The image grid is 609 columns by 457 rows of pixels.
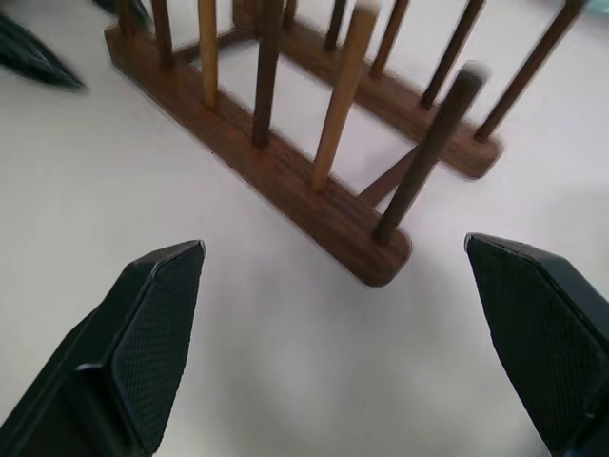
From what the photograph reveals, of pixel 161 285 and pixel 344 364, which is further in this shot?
pixel 344 364

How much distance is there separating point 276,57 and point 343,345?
116 millimetres

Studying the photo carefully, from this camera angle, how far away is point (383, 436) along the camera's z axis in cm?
13.1

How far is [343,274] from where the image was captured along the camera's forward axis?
16.9 centimetres

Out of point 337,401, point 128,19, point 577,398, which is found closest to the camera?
point 577,398

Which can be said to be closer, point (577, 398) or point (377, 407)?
point (577, 398)

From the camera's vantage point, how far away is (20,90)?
208 millimetres

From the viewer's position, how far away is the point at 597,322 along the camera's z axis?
0.060m

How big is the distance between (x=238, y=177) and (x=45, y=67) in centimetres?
12.5

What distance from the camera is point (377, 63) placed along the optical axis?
24.1 centimetres

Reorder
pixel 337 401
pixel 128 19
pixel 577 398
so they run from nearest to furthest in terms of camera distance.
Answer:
pixel 577 398
pixel 337 401
pixel 128 19

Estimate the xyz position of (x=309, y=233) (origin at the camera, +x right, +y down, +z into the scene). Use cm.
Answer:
(0.5, 0.3, 17.7)

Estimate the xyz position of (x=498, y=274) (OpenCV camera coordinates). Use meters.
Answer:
(0.047, 0.011, 0.087)

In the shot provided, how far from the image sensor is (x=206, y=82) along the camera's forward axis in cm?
18.6

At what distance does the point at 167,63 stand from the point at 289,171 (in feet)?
0.320

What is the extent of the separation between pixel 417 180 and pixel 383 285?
0.053m

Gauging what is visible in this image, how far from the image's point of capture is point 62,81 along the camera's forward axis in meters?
0.211

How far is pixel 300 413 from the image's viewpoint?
5.19 inches

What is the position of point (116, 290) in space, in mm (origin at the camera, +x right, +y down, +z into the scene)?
(-34, 12, 69)

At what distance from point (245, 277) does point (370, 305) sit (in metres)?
0.055

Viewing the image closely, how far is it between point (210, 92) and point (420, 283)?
138 mm

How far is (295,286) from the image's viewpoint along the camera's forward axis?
16.2 centimetres
